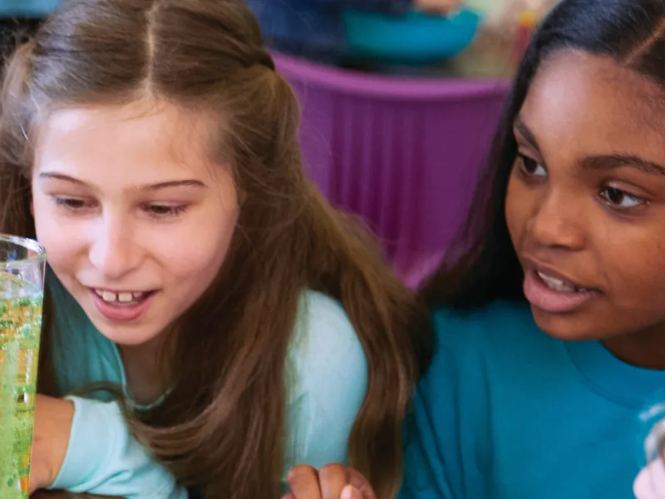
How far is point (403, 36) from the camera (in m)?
3.06
